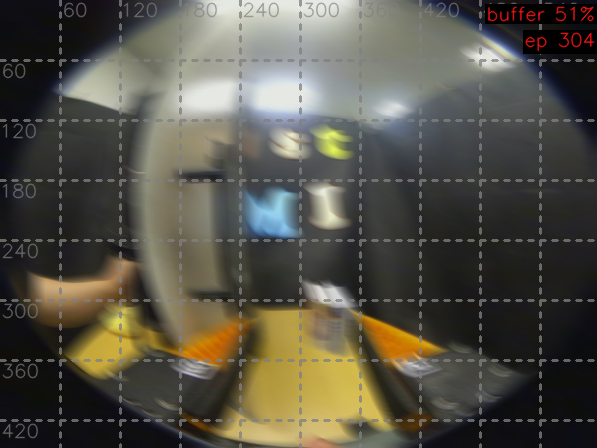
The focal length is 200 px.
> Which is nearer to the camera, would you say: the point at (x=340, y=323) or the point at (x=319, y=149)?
point at (x=340, y=323)
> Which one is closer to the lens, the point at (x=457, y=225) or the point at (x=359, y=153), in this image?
point at (x=457, y=225)
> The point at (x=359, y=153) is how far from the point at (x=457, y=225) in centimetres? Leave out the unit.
87.8
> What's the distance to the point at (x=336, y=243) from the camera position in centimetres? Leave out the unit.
109.6
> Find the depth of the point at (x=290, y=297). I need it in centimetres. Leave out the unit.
99.5
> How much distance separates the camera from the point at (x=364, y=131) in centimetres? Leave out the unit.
129.8
